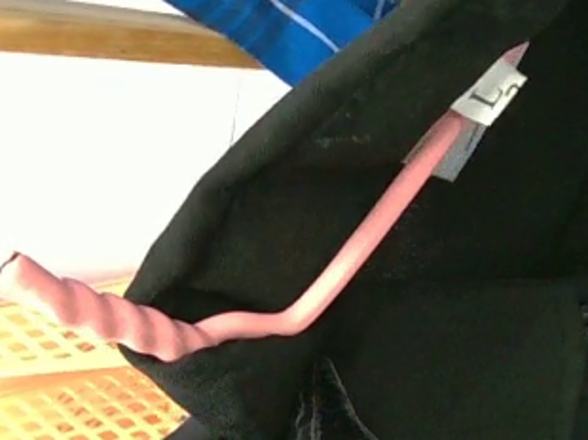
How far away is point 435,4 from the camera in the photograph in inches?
4.31

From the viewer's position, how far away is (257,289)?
113 millimetres

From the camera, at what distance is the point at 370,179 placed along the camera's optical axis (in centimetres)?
12.6

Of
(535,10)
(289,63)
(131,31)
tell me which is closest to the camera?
(535,10)

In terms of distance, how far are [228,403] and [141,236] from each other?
568 mm

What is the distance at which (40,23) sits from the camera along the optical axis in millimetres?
303

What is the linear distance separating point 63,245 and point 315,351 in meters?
0.510

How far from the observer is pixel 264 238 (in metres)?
0.112

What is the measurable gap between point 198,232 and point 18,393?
0.554 meters

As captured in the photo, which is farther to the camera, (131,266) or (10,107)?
(131,266)

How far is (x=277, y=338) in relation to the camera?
0.112 meters

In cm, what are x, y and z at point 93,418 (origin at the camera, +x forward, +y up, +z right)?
(58.4, -15.8, -15.9)

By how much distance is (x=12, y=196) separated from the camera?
0.558 metres

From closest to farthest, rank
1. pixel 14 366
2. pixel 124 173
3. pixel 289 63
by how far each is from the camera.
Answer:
pixel 289 63 → pixel 14 366 → pixel 124 173

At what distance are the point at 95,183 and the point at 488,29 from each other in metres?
0.522

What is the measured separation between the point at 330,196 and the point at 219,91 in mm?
553

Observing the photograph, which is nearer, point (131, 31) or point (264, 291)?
point (264, 291)

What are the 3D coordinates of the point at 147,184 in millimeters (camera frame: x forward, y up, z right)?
(641, 29, -125)

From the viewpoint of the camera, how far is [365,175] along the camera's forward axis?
4.92 inches

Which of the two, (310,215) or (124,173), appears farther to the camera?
(124,173)

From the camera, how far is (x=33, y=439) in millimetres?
546

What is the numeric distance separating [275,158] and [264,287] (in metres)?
0.021

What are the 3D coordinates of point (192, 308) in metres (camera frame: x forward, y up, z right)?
(0.105, -0.013, -0.014)
